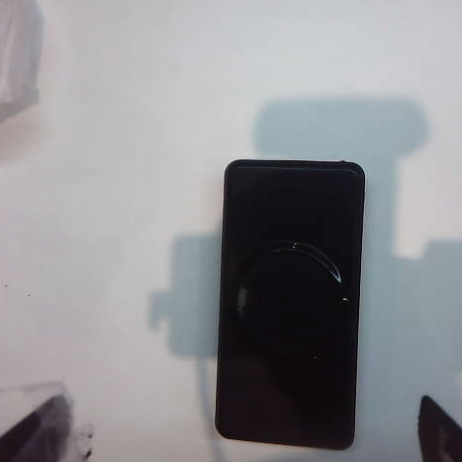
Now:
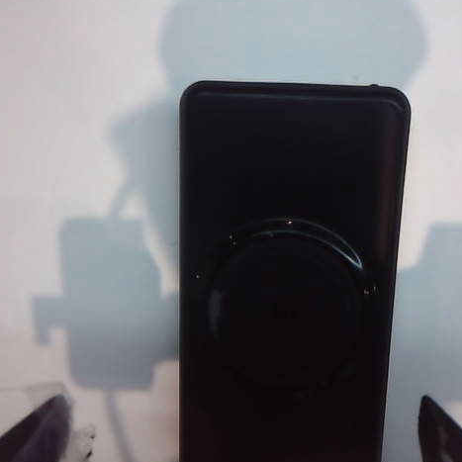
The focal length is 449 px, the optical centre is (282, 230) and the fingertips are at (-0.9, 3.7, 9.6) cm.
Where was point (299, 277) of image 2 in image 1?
[296, 279]
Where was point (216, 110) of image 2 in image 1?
[246, 176]
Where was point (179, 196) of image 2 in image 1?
[222, 228]
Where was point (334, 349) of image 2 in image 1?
[319, 328]
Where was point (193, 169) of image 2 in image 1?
[231, 211]
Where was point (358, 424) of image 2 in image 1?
[337, 385]
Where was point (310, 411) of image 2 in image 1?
[303, 373]
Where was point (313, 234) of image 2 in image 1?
[305, 251]
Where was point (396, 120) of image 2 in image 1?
[354, 182]
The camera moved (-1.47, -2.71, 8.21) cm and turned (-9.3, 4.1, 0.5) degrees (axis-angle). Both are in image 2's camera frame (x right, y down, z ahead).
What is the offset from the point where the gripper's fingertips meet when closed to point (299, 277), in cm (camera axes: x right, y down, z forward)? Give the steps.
In image 1: (296, 279)
Lens distortion: small
Corrected for the turn = (296, 279) rotated by (9.3, -4.1, -0.5) degrees = (264, 206)
Shift in y = 206 - 277 = -71 px
Pixels from centre = 206 - 230 = -24 px
Depth = (focal length * move down - pixels from centre * move ahead) / shift = (449 * (-2.71) - (-24) * 8.21) / (-71) = (-1216.79 - (-197.04)) / (-71) = -1019.75 / (-71) = 14.4 cm
Right of the camera = (x - centre x) * depth / focal length = (299 - 282) * 14.4 / 449 = 0.5 cm
Down from the camera = (y - centre y) * depth / focal length = (277 - 230) * 14.4 / 449 = 1.5 cm
From the fingertips = (right, down, depth) - fingertips = (0.5, 1.5, 14.4) - (-0.9, 3.7, 9.6) = (1.4, -2.2, 4.8) cm
Between the fingers? no
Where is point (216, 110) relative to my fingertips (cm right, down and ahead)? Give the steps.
In image 1: (246, 176)
Lens distortion: small
Corrected for the turn = (246, 176) rotated by (9.3, -4.1, -0.5) degrees = (211, 100)
Shift in y = 100 - 110 = -10 px
Pixels from centre = 100 - 230 = -130 px
Depth = (focal length * move down - pixels from centre * move ahead) / shift = (449 * (-2.71) - (-130) * 8.21) / (-10) = (-1216.79 - (-1067.3)) / (-10) = -149.49 / (-10) = 14.9 cm
Right of the camera = (x - centre x) * depth / focal length = (216 - 282) * 14.9 / 449 = -2.2 cm
Down from the camera = (y - centre y) * depth / focal length = (110 - 230) * 14.9 / 449 = -4.0 cm
From the fingertips = (right, down, depth) - fingertips = (-2.2, -4.0, 14.9) - (-0.9, 3.7, 9.6) = (-1.3, -7.7, 5.3) cm
Between the fingers? no
